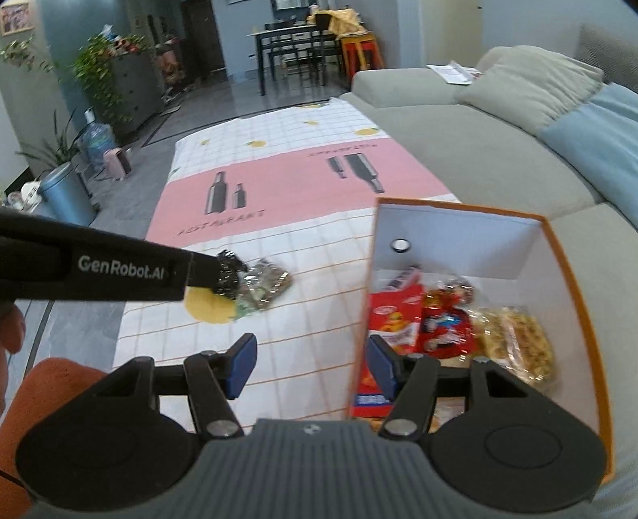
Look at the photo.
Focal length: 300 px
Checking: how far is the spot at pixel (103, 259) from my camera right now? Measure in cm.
The camera is 7 centimetres from the spot at pixel (103, 259).

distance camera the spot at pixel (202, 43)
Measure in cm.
The spot at pixel (202, 43) sits about 414 centimetres away.

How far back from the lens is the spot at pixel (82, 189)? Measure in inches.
The depth is 54 inches.

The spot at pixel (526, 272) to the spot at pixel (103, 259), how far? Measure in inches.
~17 inches

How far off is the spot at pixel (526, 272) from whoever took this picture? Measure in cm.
33 centimetres.

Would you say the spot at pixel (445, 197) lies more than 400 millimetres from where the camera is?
Yes

